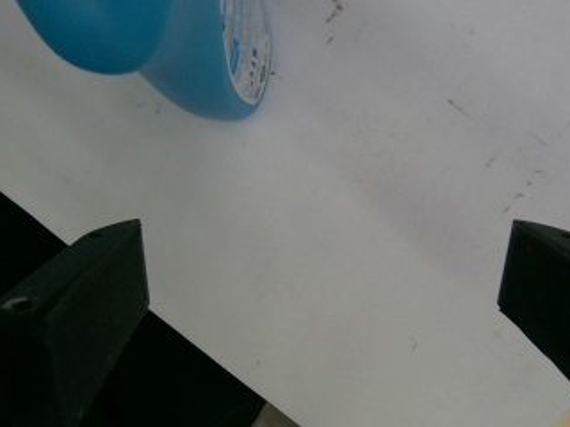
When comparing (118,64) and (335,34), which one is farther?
(335,34)

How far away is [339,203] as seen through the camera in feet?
0.847

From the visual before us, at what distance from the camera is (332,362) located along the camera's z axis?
27.3 centimetres

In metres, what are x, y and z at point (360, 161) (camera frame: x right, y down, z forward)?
(0.050, -0.034, 0.253)

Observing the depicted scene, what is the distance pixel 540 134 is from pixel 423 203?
8.1cm

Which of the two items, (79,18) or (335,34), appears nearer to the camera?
(79,18)

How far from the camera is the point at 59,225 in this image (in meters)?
0.288

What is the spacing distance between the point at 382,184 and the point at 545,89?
112 millimetres

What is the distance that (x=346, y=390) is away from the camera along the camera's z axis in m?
0.274

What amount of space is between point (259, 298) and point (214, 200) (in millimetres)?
76

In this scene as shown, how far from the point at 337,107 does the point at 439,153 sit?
0.233 ft

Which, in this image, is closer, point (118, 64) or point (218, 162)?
point (118, 64)

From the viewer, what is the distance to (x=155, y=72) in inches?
6.00

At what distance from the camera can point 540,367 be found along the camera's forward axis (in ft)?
0.832

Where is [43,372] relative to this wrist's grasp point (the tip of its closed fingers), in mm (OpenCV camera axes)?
(-47, 18, -53)

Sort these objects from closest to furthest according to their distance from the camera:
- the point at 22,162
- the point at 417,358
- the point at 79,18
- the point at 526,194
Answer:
the point at 79,18
the point at 526,194
the point at 417,358
the point at 22,162

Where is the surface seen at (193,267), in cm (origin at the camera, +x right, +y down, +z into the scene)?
(-6.6, 3.9, 27.8)

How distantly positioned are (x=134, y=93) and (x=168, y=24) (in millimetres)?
160

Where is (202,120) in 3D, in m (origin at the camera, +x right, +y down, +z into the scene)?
(-0.056, -0.064, 0.263)

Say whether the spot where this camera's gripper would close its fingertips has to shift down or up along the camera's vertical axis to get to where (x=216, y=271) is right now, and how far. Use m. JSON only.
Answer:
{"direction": "down", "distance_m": 0.035}

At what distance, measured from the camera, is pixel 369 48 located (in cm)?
24.3

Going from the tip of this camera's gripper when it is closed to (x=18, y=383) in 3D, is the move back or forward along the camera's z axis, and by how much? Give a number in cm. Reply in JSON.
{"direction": "back", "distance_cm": 5.3}

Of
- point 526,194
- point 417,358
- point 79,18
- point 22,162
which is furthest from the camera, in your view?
point 22,162

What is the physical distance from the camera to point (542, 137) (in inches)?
9.29

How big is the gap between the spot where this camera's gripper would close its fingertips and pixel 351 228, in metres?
0.151

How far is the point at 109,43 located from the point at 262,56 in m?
0.132

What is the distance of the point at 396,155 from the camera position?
0.249 metres
